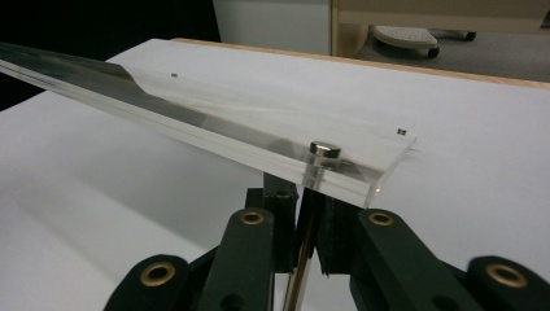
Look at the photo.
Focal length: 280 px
[request] In this picture, how far from the camera is point (36, 292)? Tell me briefly.
[reply] 8.1 inches from the camera.
[request] depth from camera for point (465, 35)
Tell me briefly.
[reply] 68.6 inches.
[request] closest to cam between point (322, 62) and point (466, 36)? Tell me briefly.
[reply] Point (322, 62).
[request] i need the depth for point (398, 180)
Tell me briefly.
[reply] Roughly 9.6 inches.
[request] Which is closest to the camera between point (472, 91) and point (343, 239)? Answer in a sentence.
[reply] Point (343, 239) sits closer.
[request] If I drew a straight line from point (466, 36) to point (465, 35), how long would it be? Tell me briefly.
[reply] Somewhere around 0.6 inches.
[request] Distance from point (36, 292) to point (398, 180)? Tell me briefly.
[reply] ~11.7 inches
